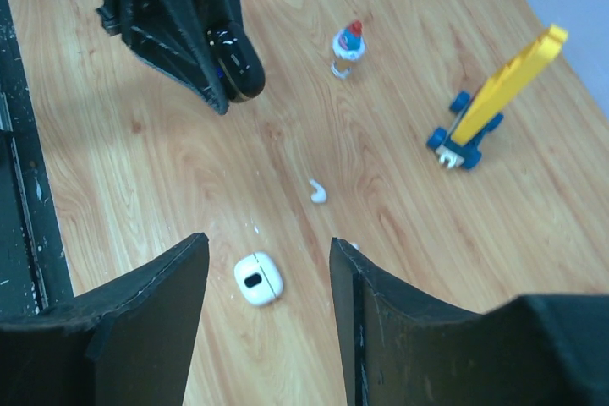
<question>Not the length, the width: how wide is the small figurine seen at (349, 44)? Use centimeters. No need to be exact. Reply in plain English.</question>
<answer>The small figurine seen at (349, 44) has a width of 4 cm.</answer>
<question>what depth is the small figurine seen at (349, 44) at
Use centimeters. No need to be exact. Reply in plain English.</question>
<answer>The camera depth at the small figurine seen at (349, 44) is 43 cm.</answer>
